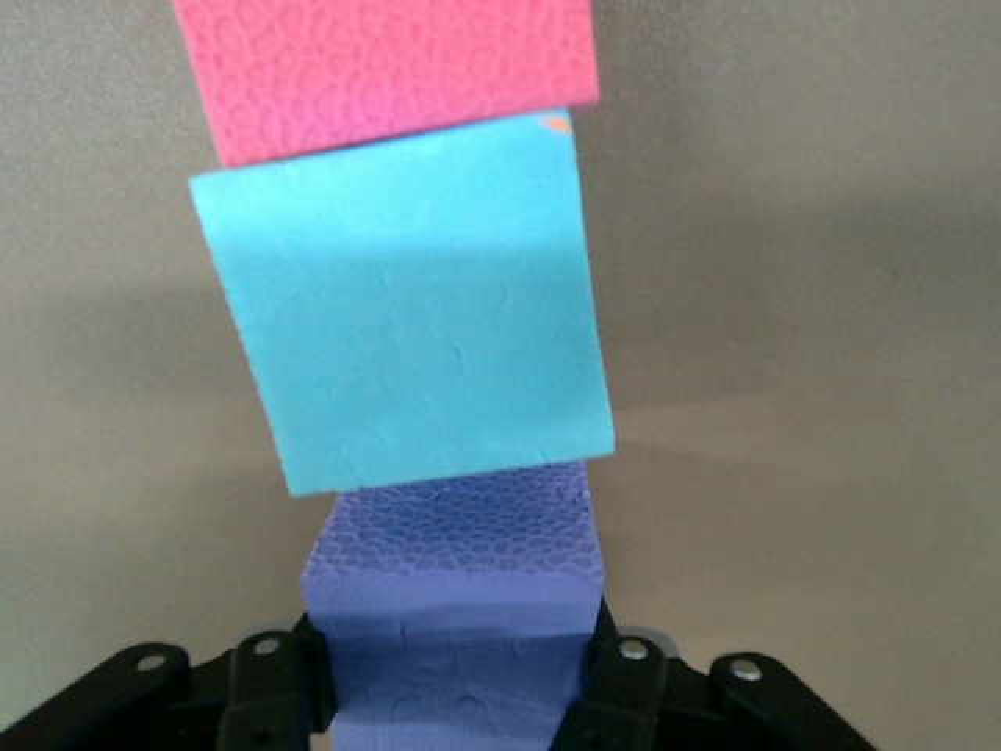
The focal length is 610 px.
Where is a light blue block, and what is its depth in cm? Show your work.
Pixel: (409, 280)
Edges: (245, 343), (588, 280)
Size in the image = sqrt((588 - 245)^2 + (343 - 280)^2) = 349 px
Real size: about 5.6 cm
Depth = focal length * real size / size in the image = 610 * 5.6 / 349 = 9.8 cm
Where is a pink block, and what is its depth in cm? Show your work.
Pixel: (301, 77)
Edges: (199, 82), (596, 82)
Size in the image = 596 - 199 = 397 px
Real size: about 5.7 cm
Depth = focal length * real size / size in the image = 610 * 5.7 / 397 = 8.8 cm
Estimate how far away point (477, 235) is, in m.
0.092
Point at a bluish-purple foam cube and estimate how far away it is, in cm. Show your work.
Pixel: (454, 590)
Edges: (327, 636), (599, 600)
Size in the image = sqrt((599 - 327)^2 + (636 - 600)^2) = 274 px
Real size: about 5.4 cm
Depth = focal length * real size / size in the image = 610 * 5.4 / 274 = 12.0 cm
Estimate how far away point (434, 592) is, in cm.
11.6
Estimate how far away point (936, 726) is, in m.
0.202
